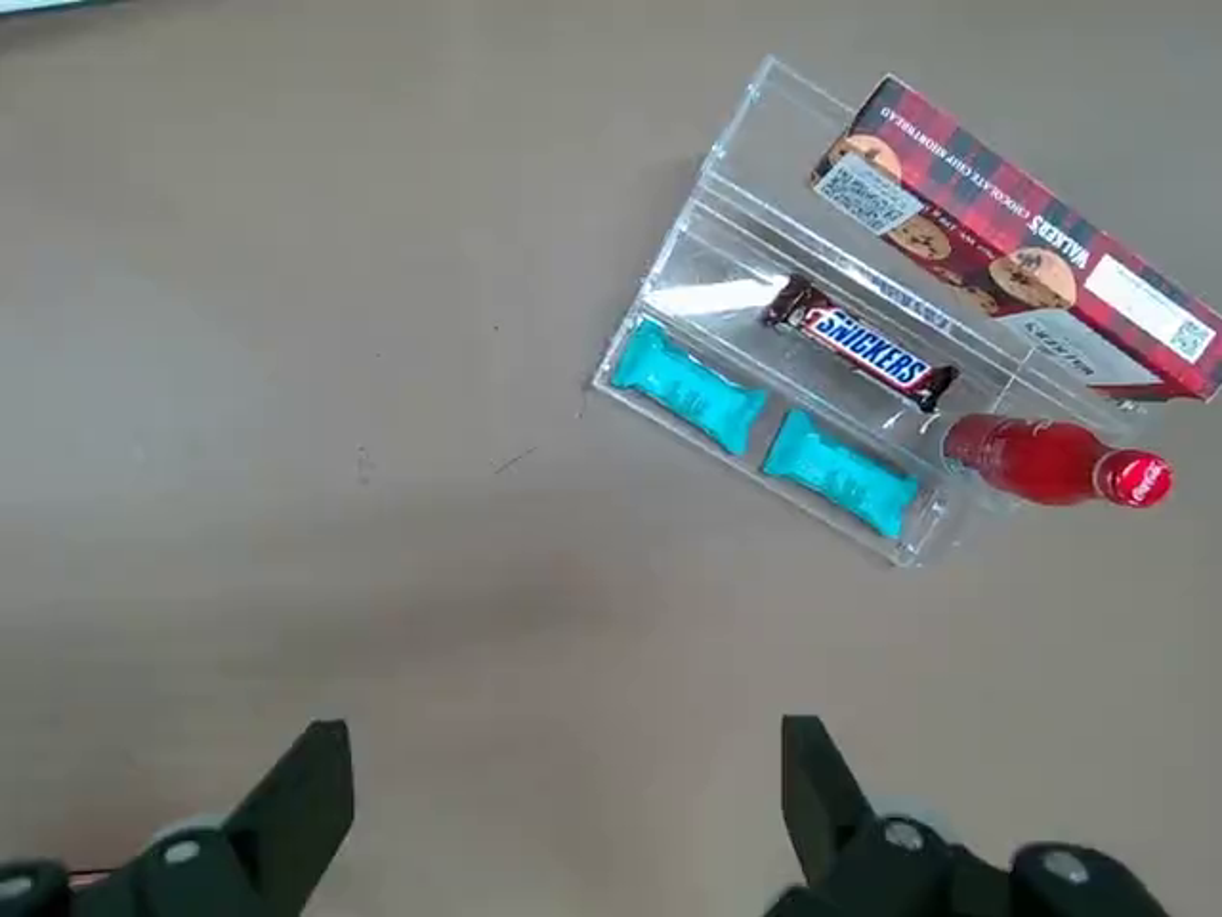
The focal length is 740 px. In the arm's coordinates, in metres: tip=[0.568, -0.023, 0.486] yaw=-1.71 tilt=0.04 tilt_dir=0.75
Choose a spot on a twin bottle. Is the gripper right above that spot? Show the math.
Twin bottle: at (1060, 465)
Spot straight below the gripper: (621, 473)
Gap right in the image ≈ 0.255 m
Gap up in the image ≈ 0.025 m
Image right, in the arm's axes = (cos(yaw), sin(yaw)) = (cos(-1.71), sin(-1.71)) = (-0.139, -0.990)
Image up, in the arm's axes = (-sin(yaw), cos(yaw)) = (0.990, -0.139)
Move = gap right × image right + gap up × image up = 0.255 × (-0.139, -0.990) + 0.025 × (0.990, -0.139) = (-0.011, -0.256) m
Target = tip + move = (0.568, -0.023) + (-0.011, -0.256) = (0.557, -0.279) m
Distance to move = √((-0.011)² + (-0.256)²) = 0.256 m
Lined up (within 0.02 m)? 0.256 ≥ 0.02, so no
